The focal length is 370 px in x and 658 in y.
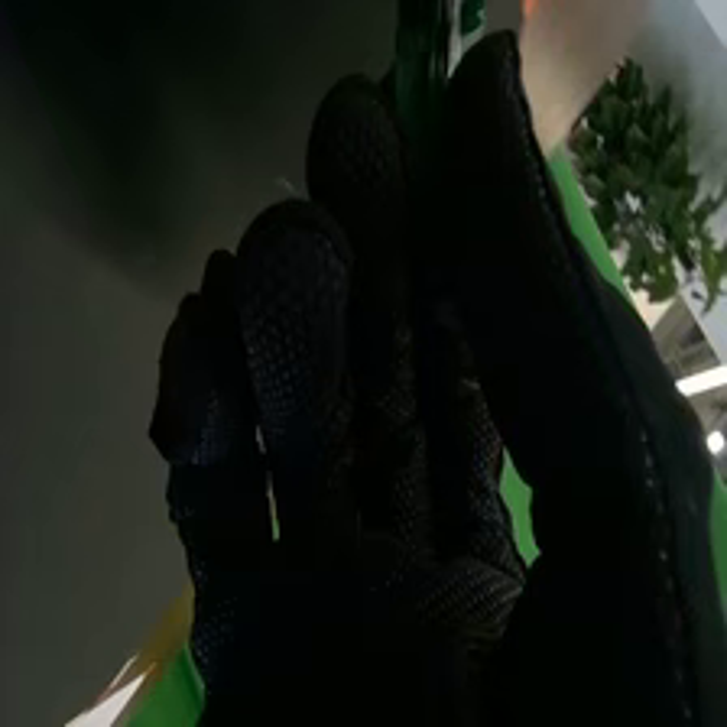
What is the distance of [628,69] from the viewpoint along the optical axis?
219.4 centimetres
